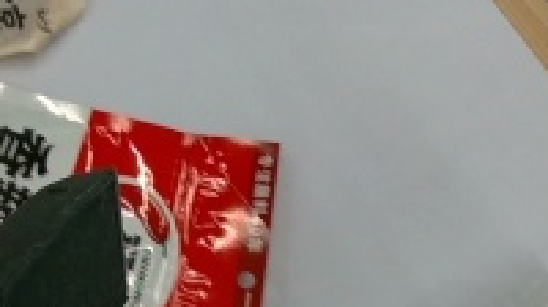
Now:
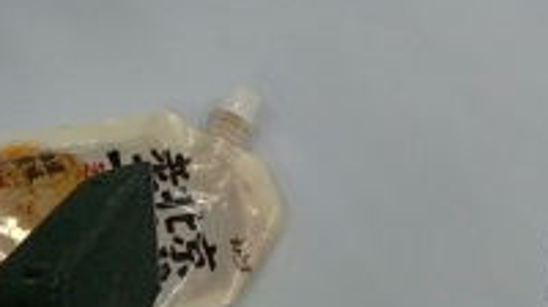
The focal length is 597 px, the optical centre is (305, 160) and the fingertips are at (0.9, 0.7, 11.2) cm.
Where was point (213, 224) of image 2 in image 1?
[26, 0]
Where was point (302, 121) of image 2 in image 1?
out of view
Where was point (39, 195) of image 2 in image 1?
out of view
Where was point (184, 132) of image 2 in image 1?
out of view
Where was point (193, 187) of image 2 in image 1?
out of view
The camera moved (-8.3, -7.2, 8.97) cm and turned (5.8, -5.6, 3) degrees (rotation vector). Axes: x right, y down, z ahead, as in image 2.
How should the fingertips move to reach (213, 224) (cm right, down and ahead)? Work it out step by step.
Same point in image 1: (26, 0)
Lens distortion: small
Corrected for the turn = (26, 0) rotated by (-5.8, 5.6, -3) degrees = (93, 81)
Parallax in y = 81 - 224 = -143 px
Pixels from centre = 81 - 160 = -79 px
Depth = (focal length × move down - pixels from centre × move ahead) / parallax = (597 × (-7.2) - (-79) × 8.97) / (-143) = (-4298.4 - (-708.63)) / (-143) = -3589.77 / (-143) = 25.1 cm
Right of the camera = (x - centre x) × depth / focal length = (213 - 305) × 25.1 / 597 = -3.9 cm
Down from the camera = (y - centre y) × depth / focal length = (224 - 160) × 25.1 / 597 = 2.7 cm
Offset = (right, down, depth) - fingertips = (-3.9, 2.7, 25.1) - (0.9, 0.7, 11.2) = (-4.8, 2.0, 13.9) cm
If I closed now, would that point be between the fingertips? no
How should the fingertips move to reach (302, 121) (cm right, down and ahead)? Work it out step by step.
Same point in image 1: out of view, so can't triangulate
Depth by eye ≈ 29.3 cm
Right of the camera = (x - centre x) × depth / focal length = (302 - 305) × 29.3 / 597 = -0.1 cm
Down from the camera = (y - centre y) × depth / focal length = (121 - 160) × 29.3 / 597 = -1.9 cm
Offset = (right, down, depth) - fingertips = (-0.1, -1.9, 29.3) - (0.9, 0.7, 11.2) = (-1.0, -2.6, 18.1) cm
If I closed now, would that point be between the fingertips? no
